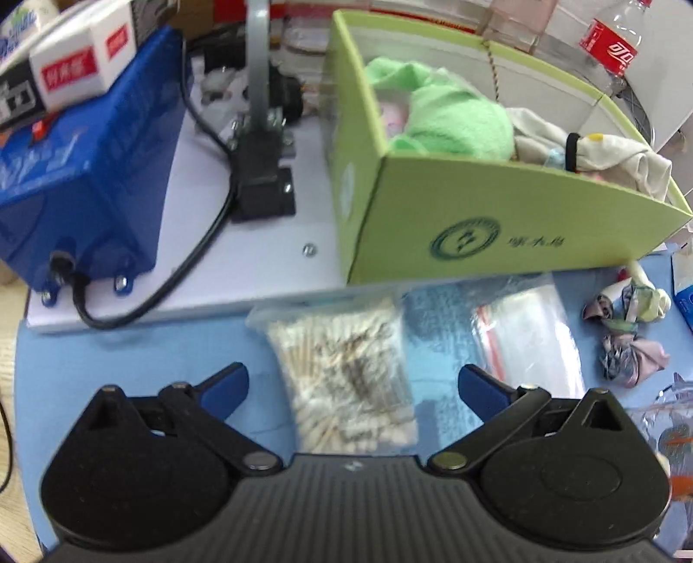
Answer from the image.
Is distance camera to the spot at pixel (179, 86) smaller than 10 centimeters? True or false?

false

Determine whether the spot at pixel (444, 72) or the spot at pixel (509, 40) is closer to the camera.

spot at pixel (444, 72)

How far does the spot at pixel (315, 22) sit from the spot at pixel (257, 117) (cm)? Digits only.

9.5

